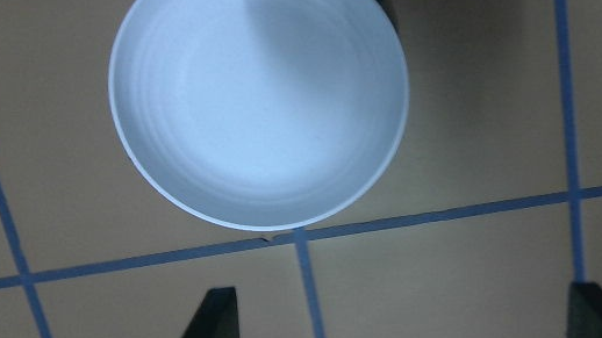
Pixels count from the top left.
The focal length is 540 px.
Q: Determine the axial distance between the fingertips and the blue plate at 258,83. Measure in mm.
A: 268
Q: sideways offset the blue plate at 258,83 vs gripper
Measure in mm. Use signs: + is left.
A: 92
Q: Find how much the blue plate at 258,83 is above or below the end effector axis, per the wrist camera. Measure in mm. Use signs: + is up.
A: 43
